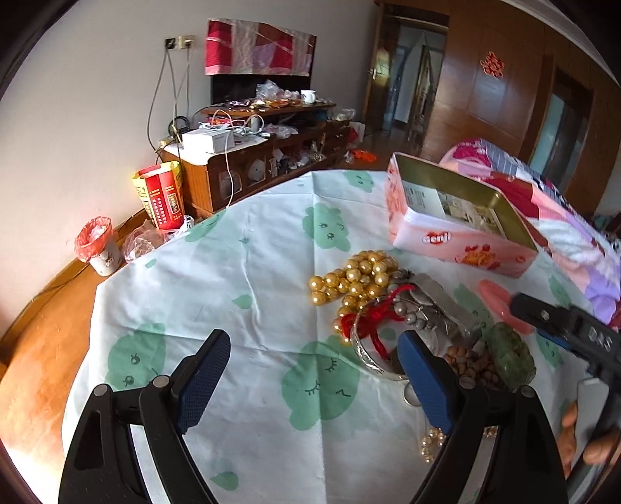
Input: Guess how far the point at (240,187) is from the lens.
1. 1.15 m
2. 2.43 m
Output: 1
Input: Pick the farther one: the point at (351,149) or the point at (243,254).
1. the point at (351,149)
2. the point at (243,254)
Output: 1
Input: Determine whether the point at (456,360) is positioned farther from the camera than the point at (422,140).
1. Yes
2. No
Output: 2
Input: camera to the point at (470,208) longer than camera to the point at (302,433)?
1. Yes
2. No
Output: 1
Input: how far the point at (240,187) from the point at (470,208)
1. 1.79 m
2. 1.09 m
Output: 2
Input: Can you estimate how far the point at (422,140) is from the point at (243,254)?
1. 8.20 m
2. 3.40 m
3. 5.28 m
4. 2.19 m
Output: 2
